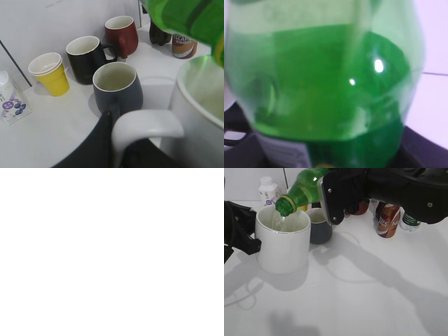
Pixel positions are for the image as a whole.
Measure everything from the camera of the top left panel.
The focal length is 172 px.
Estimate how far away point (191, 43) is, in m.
0.402
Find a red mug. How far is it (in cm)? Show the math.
Position in the image: (122, 35)
Edges: (106, 41), (137, 33)
Span in the image = √((137 - 106)² + (41 - 33)²) = 32 px
Physical span ≈ 8.6 cm
Depth = focal length × physical span / span in the image = 172 × 8.6 / 32 = 46.2 cm
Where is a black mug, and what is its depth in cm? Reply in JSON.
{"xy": [86, 58], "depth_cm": 37.7}
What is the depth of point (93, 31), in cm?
50.2
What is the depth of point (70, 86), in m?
0.429
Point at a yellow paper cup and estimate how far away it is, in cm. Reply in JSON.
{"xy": [50, 73], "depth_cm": 35.8}
